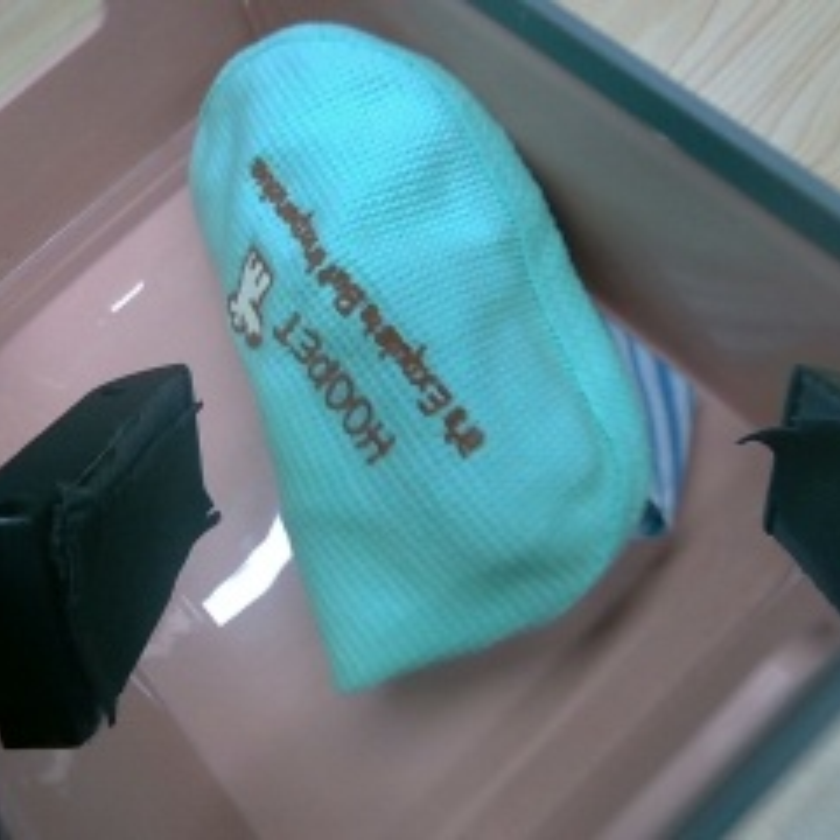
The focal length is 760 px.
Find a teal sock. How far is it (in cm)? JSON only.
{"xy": [449, 397], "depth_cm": 17.0}
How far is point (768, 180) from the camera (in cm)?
14.4
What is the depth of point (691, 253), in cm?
18.0
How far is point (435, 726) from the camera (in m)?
0.20
